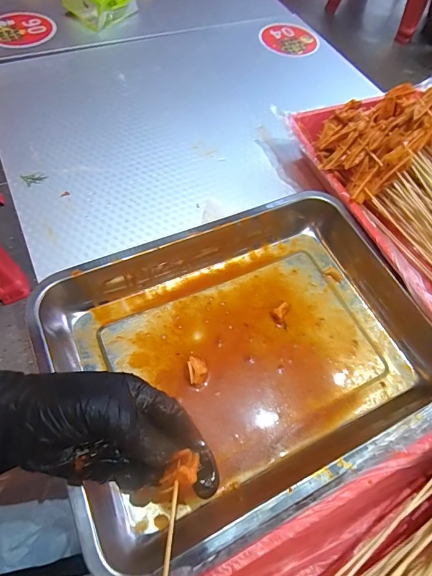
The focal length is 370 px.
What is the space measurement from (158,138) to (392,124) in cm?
30.7

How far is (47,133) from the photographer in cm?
51.9

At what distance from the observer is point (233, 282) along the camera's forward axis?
1.375 ft

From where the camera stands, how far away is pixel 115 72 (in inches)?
23.64

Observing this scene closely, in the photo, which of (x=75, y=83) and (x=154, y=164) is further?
(x=75, y=83)

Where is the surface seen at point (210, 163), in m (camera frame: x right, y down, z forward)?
(-0.007, -0.174, 0.516)

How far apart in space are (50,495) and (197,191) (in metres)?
0.375

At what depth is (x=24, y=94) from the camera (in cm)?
56.2

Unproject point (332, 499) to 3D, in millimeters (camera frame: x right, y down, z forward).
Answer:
(82, 148, 267)

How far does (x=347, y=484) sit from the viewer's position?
0.896 ft

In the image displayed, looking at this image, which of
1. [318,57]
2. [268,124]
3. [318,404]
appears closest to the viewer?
[318,404]

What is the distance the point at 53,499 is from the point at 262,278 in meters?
0.312

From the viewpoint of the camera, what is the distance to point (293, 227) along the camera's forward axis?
1.463 ft

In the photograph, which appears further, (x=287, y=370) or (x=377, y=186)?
(x=377, y=186)

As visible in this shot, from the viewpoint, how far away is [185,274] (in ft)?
1.358

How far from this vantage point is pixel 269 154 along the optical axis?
535 millimetres

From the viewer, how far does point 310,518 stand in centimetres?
26.1

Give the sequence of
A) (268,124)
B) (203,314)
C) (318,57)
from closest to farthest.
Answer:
1. (203,314)
2. (268,124)
3. (318,57)

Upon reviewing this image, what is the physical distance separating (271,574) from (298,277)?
0.272 m

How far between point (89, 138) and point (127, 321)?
28.6cm

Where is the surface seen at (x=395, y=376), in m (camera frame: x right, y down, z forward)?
(0.181, 0.089, 0.374)

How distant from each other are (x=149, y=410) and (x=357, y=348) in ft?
0.769

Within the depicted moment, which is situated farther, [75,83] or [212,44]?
[212,44]
